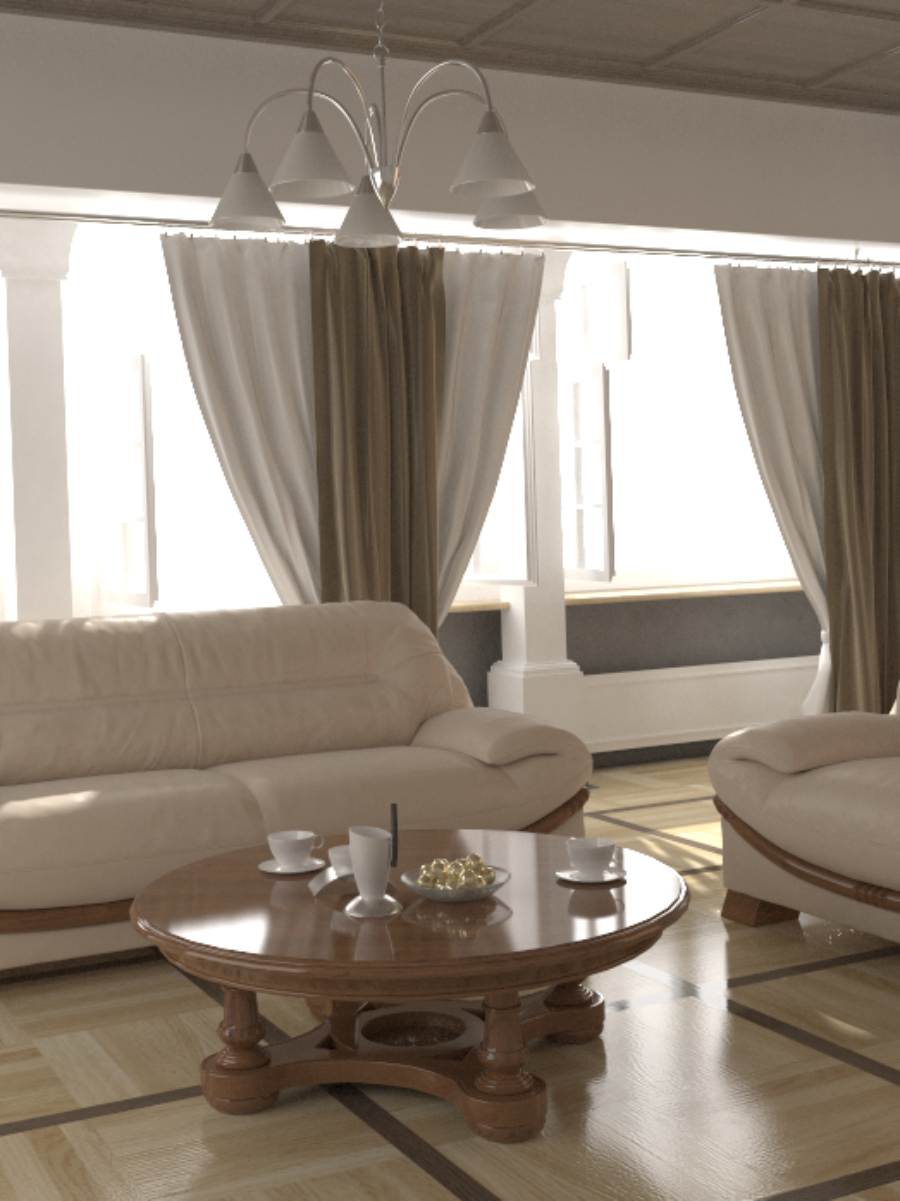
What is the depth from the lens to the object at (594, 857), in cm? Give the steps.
Edge pixels: (567, 850), (615, 850)
Actual size parallel to the image plane: about 10.1 cm
Apparent size = 615 - 567 = 48 px
Focal length: about 1530 px
Distance = focal length * actual size / apparent size = 1530 * 10.1 / 48 = 321.9 cm
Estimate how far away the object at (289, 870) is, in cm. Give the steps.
Edge pixels: (258, 868), (328, 864)
Actual size parallel to the image plane: about 15.7 cm
Apparent size = sqrt((328 - 258)^2 + (868 - 864)^2) = 70 px
Distance = focal length * actual size / apparent size = 1530 * 15.7 / 70 = 343.2 cm
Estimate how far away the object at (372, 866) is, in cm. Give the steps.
Edge pixels: (371, 826), (371, 919)
Actual size parallel to the image plane: about 18.6 cm
Apparent size = 919 - 826 = 93 px
Distance = focal length * actual size / apparent size = 1530 * 18.6 / 93 = 306.0 cm
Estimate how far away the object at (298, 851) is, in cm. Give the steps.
Edge pixels: (268, 842), (323, 842)
Actual size parallel to the image plane: about 12.3 cm
Apparent size = 323 - 268 = 55 px
Distance = focal length * actual size / apparent size = 1530 * 12.3 / 55 = 342.2 cm
